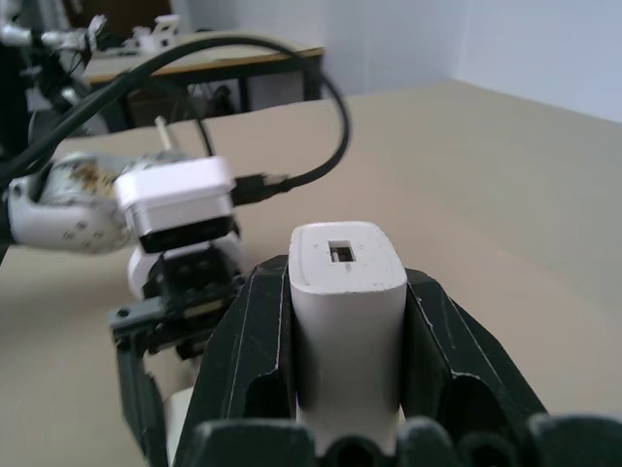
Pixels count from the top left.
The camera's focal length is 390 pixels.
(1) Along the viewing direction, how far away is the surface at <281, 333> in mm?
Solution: 64
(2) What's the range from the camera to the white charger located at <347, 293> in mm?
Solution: 68
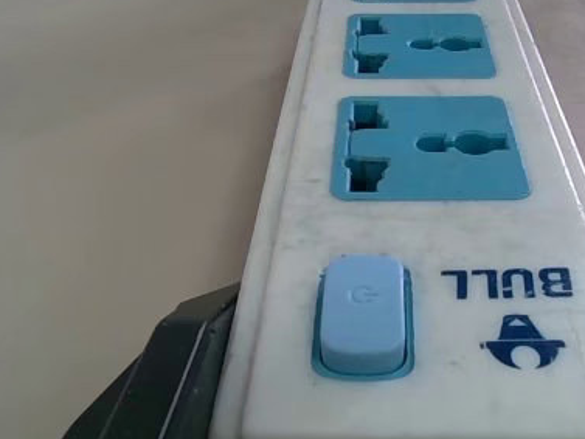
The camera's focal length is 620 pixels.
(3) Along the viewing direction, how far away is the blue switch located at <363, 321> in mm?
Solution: 77
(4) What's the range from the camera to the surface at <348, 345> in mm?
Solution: 74
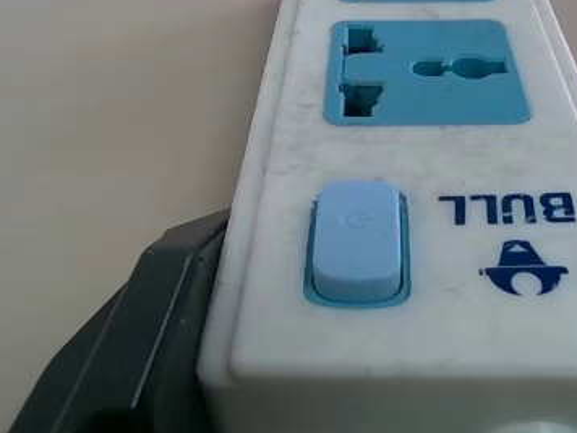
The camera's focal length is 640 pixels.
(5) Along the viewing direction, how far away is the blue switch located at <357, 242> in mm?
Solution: 77
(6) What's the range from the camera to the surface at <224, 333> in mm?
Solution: 75
